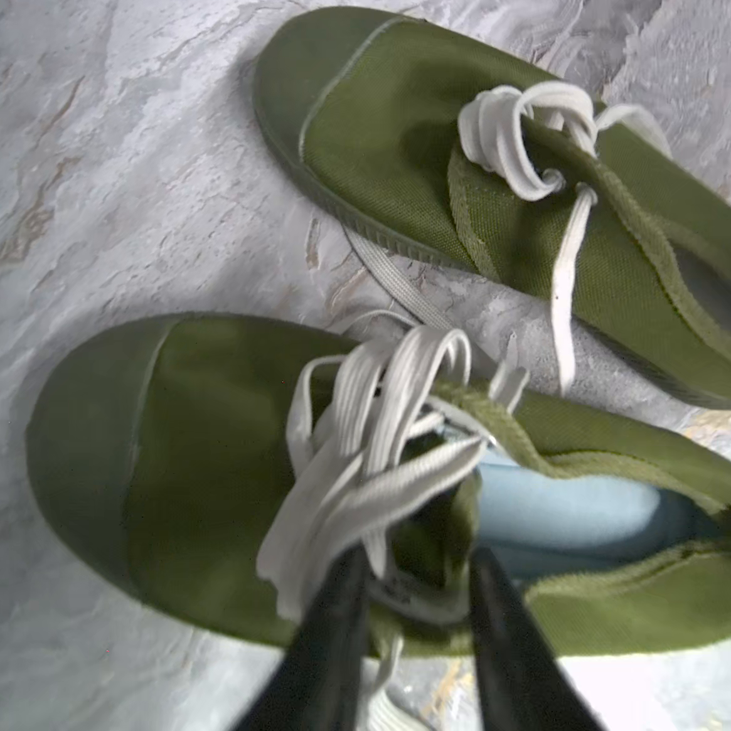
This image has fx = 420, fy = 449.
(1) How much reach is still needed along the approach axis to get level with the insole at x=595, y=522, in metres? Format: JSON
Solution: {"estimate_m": 0.046}
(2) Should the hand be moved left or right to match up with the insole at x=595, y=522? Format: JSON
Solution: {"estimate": "right"}
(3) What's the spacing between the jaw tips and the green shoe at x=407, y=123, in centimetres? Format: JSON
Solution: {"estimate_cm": 15.0}
